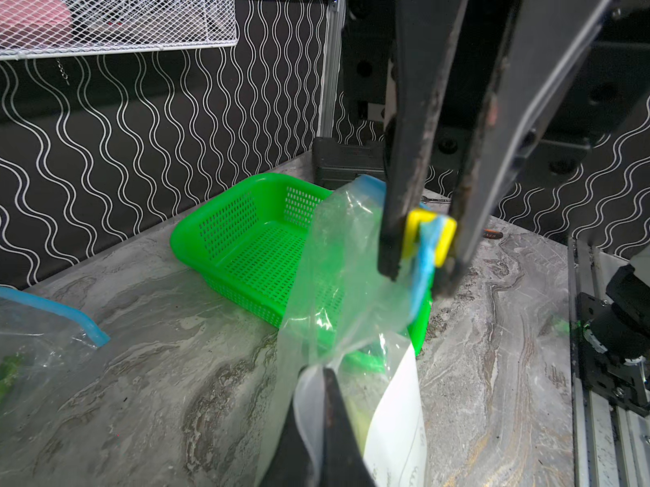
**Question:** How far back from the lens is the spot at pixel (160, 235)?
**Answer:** 52.5 centimetres

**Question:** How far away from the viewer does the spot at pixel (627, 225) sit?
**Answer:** 59.8 centimetres

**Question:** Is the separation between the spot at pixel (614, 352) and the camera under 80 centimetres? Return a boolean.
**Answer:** true

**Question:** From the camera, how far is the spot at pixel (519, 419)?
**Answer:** 36.2 centimetres

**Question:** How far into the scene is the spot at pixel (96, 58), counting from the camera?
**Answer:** 37.7 centimetres

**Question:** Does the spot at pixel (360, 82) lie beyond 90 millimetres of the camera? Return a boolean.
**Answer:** true

